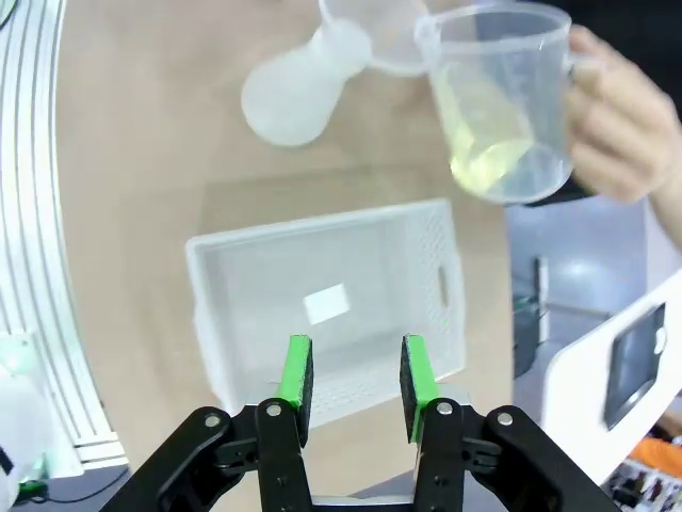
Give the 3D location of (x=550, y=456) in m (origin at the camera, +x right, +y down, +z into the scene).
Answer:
(0.052, 0.049, 0.080)

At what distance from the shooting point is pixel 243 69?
1.286 feet

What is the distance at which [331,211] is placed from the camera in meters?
0.450

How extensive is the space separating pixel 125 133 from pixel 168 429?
0.330m

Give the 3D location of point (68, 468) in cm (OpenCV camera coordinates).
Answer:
(-42.5, 31.9, 42.6)

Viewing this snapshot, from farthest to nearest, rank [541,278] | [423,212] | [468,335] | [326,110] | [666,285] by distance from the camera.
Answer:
1. [541,278]
2. [666,285]
3. [468,335]
4. [423,212]
5. [326,110]

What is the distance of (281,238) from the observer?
0.428 m

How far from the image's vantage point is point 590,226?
207.1cm

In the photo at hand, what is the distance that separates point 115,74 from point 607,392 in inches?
45.29

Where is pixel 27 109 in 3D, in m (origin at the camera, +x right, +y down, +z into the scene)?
(-0.455, -0.219, 0.388)

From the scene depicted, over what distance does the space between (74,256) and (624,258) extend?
9.993 ft

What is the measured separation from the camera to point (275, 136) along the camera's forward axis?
39.4 cm

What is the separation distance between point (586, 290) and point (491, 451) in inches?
97.02

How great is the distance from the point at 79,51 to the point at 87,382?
441mm

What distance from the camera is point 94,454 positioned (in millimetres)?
459

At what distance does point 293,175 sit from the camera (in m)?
0.427

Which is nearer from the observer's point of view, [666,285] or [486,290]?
[486,290]

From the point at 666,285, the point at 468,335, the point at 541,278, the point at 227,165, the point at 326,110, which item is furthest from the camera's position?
the point at 541,278

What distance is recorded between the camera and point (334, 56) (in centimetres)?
26.2

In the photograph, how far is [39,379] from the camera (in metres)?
0.416

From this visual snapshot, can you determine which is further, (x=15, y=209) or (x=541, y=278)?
(x=541, y=278)

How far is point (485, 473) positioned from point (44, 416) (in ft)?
1.935

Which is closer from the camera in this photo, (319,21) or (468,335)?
(319,21)
